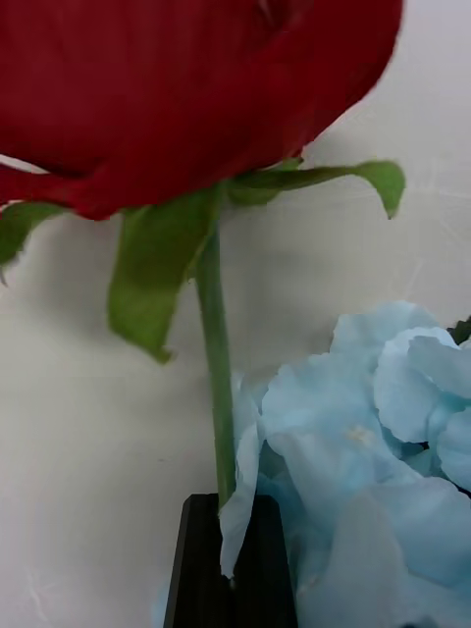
depth from camera for the spot at pixel 293,202
(Unit: inches)
~4.5 in.

depth from camera for the spot at pixel 409,433
(Unit: inches)
~3.7 in.

depth from camera for the spot at pixel 323,242
(Unit: inches)
~4.5 in.

depth from camera for the spot at pixel 148,437
(Unit: inches)
~4.2 in.

depth from camera for the spot at pixel 42,577
(Unit: inches)
~4.1 in.

depth from camera for the spot at pixel 90,336
(Unit: inches)
~4.2 in.

How far from the camera would you say the spot at pixel 243,280 is? (Unit: inches)
~4.4 in.

What's the distance between the spot at pixel 90,336 and the spot at pixel 293,202? (Unit: inches)
~2.8 in.

